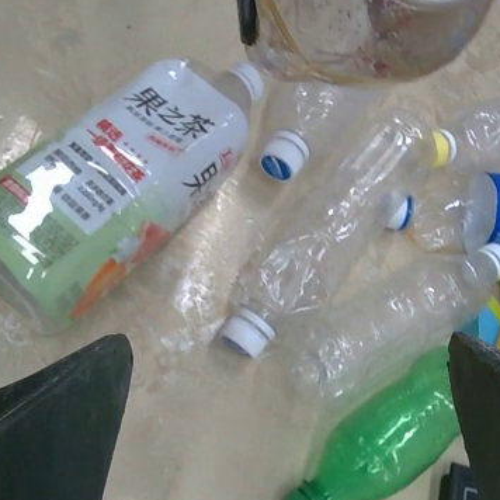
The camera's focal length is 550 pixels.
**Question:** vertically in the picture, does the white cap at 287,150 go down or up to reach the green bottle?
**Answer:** down

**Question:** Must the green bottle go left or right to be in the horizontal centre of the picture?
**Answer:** left

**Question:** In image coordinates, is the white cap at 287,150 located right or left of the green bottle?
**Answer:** left

